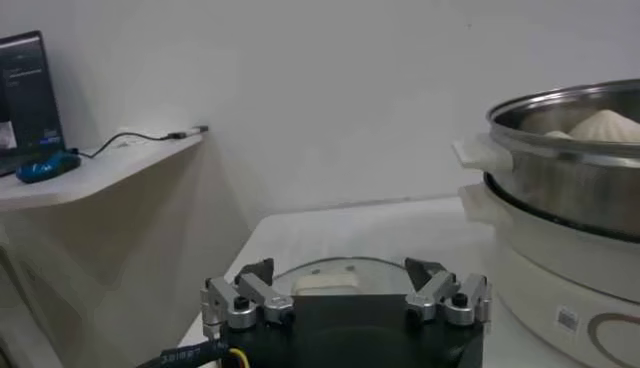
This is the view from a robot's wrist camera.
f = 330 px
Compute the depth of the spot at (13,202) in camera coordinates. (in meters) Its depth is about 0.415 m.
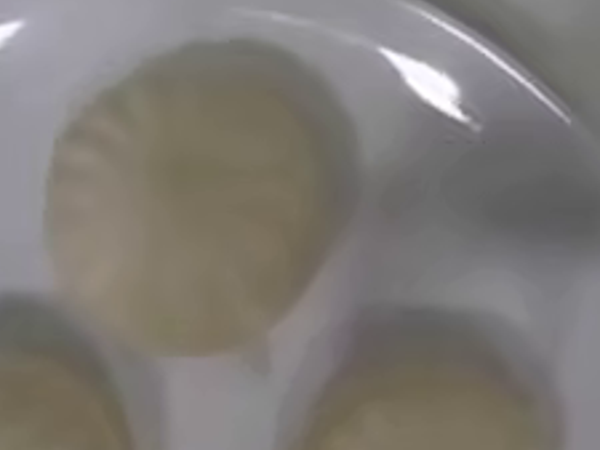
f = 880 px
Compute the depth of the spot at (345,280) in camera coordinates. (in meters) Its depth is about 0.260 m.
